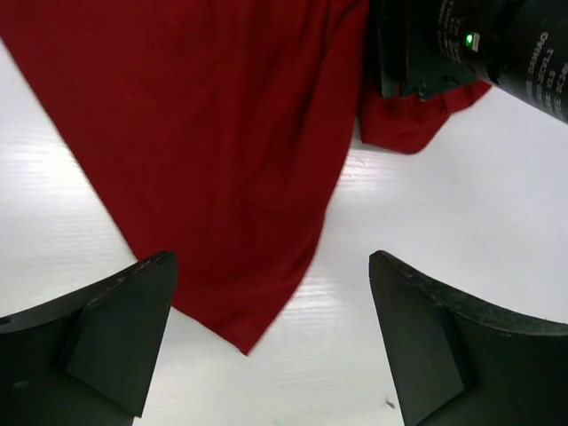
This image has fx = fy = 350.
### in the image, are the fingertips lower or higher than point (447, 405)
higher

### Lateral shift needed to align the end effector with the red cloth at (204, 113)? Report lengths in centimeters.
left 5.1 cm

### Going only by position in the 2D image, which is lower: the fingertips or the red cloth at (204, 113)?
the fingertips

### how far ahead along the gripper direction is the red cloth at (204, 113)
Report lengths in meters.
~0.129 m

